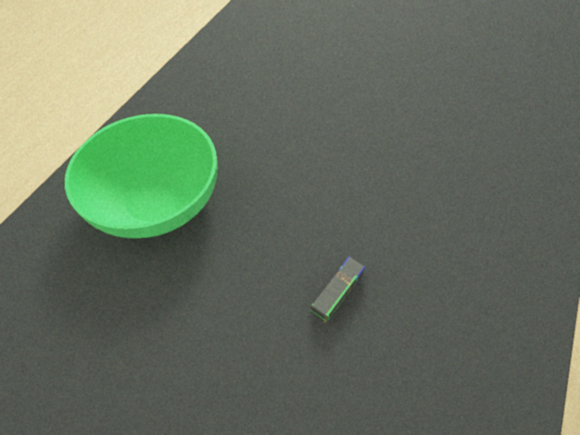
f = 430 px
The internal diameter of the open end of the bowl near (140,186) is 5.7 inches.
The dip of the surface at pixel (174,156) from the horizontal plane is 36 degrees.
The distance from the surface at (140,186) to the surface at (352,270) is 10.2 inches.
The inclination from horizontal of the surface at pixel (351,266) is 0 degrees.
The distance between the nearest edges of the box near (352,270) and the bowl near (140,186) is 5.7 inches.
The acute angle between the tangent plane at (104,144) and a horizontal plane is 76 degrees.
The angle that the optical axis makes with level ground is 56 degrees.
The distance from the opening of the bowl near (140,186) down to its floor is 2.0 inches.
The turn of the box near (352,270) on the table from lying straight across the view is 53 degrees.
